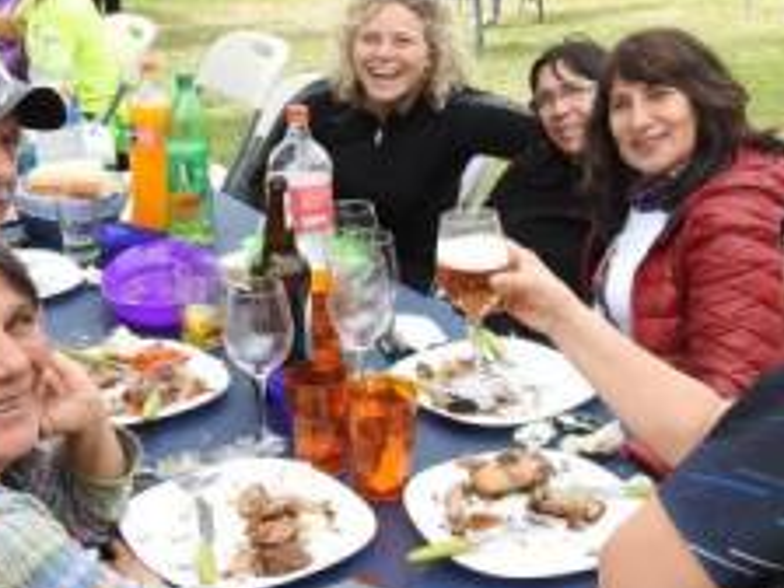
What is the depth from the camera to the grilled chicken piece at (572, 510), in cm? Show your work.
Edges: (531, 498), (603, 515)
True size parallel to the image plane ≈ 10.3 cm
Size in pixels = √((603 − 531)² + (515 − 498)²) = 74 px
Focal length ≈ 1290 px
Distance from the camera = focal length × true size / size in pixels = 1290 × 10.3 / 74 = 179.6 cm
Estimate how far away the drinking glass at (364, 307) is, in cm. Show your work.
Edges: (363, 227), (363, 371)
True size parallel to the image plane ≈ 23.3 cm
Size in pixels = 371 − 227 = 144 px
Distance from the camera = focal length × true size / size in pixels = 1290 × 23.3 / 144 = 208.7 cm
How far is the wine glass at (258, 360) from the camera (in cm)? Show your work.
Edges: (261, 275), (261, 446)
True size parallel to the image plane ≈ 26.1 cm
Size in pixels = 446 − 275 = 171 px
Distance from the camera = focal length × true size / size in pixels = 1290 × 26.1 / 171 = 196.9 cm
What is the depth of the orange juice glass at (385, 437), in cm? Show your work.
Edges: (381, 371), (381, 503)
True size parallel to the image plane ≈ 19.3 cm
Size in pixels = 503 − 371 = 132 px
Distance from the camera = focal length × true size / size in pixels = 1290 × 19.3 / 132 = 188.6 cm
